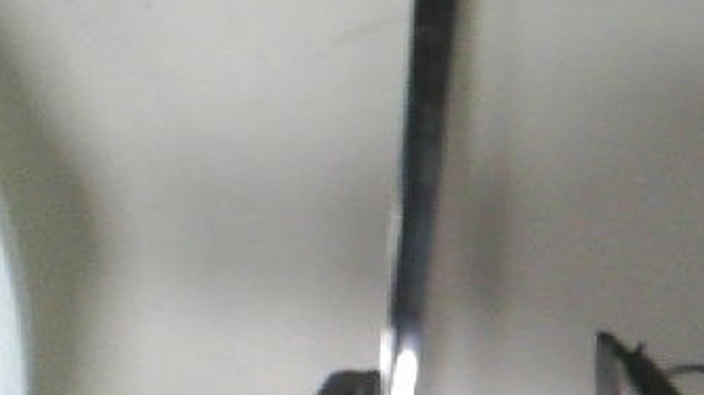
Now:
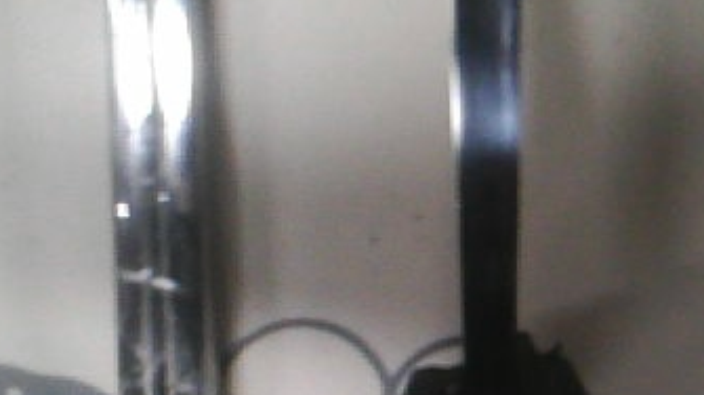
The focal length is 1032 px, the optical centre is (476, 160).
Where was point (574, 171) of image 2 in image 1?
out of view
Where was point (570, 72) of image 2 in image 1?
out of view
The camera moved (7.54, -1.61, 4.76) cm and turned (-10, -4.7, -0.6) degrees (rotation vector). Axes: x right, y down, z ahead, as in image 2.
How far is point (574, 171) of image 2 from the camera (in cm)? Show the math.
Match in image 1: out of view, so can't triangulate
Depth ≈ 12.4 cm
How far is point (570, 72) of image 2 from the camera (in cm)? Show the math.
Match in image 1: out of view, so can't triangulate
Depth ≈ 12.0 cm
